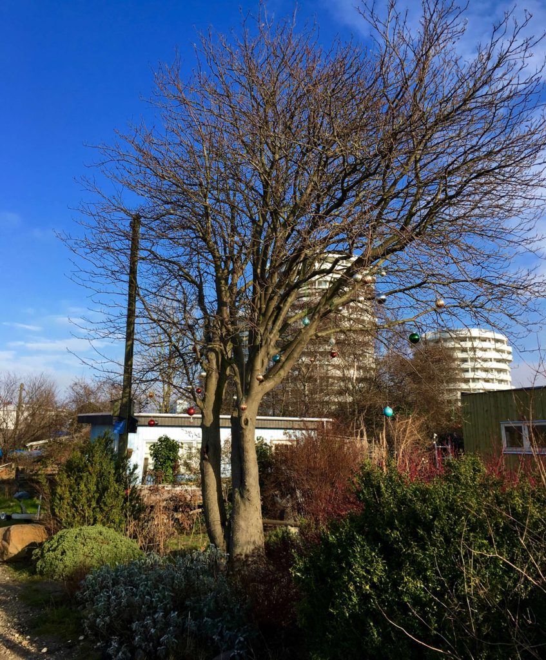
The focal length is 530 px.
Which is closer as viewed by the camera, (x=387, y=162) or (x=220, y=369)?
(x=387, y=162)

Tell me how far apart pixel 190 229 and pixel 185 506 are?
6120 mm

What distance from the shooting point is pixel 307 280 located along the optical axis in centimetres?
830

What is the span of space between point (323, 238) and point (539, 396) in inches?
386

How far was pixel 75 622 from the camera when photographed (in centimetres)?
574

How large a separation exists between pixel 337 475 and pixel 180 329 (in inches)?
164

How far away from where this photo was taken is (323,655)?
3.23 meters

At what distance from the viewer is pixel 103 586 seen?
577 centimetres

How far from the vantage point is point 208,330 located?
7758 millimetres

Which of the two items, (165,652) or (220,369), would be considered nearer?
(165,652)

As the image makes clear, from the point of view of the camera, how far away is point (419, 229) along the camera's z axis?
7000 millimetres

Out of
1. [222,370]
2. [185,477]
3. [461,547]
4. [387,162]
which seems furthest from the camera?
[185,477]

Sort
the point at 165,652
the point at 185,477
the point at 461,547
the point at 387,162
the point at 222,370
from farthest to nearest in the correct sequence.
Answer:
1. the point at 185,477
2. the point at 222,370
3. the point at 387,162
4. the point at 165,652
5. the point at 461,547

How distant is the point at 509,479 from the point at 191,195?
18.5 ft

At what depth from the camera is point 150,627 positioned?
4.60m

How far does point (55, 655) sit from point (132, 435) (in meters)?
13.8

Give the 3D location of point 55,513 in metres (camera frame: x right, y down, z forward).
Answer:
(-3.53, 2.98, 8.59)

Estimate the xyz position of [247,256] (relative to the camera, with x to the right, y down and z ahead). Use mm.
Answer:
(-394, -1147, 8281)

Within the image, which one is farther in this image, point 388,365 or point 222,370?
point 388,365

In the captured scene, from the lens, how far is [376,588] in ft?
10.4

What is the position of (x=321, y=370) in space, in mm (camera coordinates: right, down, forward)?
(2386, 2020, 26078)

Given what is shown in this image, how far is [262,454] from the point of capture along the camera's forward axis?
14.5 metres

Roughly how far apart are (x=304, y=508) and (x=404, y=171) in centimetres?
594
